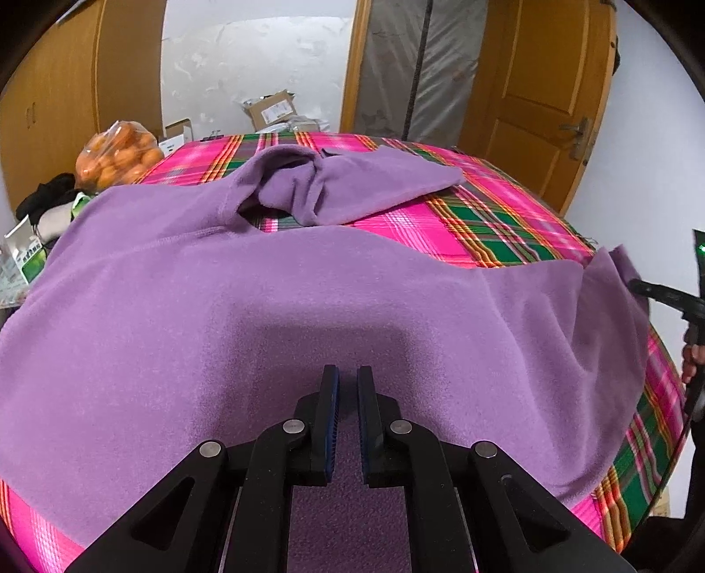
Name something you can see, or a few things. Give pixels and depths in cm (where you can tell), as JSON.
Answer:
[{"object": "garment", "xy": [273, 317], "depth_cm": 14.6}, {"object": "bedspread", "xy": [493, 221], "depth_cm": 29.8}, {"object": "wall", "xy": [246, 61]}, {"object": "door", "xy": [547, 97]}]

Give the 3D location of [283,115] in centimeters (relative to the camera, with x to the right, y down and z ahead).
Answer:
(-29.3, -82.0, 95.7)

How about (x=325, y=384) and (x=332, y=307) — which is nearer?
(x=325, y=384)

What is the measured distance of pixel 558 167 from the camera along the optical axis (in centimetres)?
73.8

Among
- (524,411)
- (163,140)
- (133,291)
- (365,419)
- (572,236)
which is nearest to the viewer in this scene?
(365,419)

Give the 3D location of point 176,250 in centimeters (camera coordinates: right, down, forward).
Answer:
(-12.8, -3.9, 16.8)

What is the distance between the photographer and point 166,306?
0.140 metres

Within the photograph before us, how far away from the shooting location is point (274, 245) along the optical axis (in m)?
0.179

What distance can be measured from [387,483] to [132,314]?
169 millimetres

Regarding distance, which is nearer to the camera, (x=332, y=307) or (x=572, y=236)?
(x=332, y=307)

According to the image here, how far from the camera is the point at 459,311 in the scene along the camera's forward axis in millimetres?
164

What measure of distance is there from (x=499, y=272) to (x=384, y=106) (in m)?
1.619

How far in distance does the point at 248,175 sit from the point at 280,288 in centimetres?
8.9

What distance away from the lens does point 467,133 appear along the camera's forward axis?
1.386 metres

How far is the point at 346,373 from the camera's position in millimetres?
130

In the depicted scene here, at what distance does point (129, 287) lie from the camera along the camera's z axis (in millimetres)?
142

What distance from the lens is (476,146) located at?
1304 millimetres

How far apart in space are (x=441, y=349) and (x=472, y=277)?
73mm
